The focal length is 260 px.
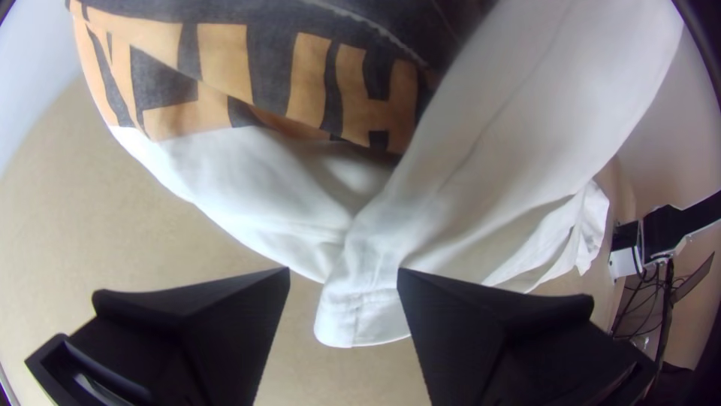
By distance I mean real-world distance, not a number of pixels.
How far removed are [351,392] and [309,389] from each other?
0.028 metres

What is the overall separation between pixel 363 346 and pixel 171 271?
137 millimetres

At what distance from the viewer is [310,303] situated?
15.4 centimetres

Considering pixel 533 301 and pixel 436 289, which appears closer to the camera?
pixel 533 301

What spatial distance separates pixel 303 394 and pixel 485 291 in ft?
0.461

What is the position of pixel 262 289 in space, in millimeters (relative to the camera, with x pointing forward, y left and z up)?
(78, 26, -26)

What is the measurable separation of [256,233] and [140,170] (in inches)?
4.78

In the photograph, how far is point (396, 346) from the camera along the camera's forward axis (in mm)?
155

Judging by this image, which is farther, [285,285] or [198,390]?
[285,285]

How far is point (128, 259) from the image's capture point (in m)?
0.137

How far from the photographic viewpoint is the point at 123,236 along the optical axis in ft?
0.459

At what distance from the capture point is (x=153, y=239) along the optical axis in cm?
14.5

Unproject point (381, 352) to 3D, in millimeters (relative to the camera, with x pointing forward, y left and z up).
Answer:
(152, -26, -96)

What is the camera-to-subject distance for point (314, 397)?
137 mm

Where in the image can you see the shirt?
[369, 301]

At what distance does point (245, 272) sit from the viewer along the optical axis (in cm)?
15.2

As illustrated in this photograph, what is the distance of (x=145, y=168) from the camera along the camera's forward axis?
0.155 m

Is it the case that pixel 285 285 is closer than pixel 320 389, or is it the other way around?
pixel 285 285
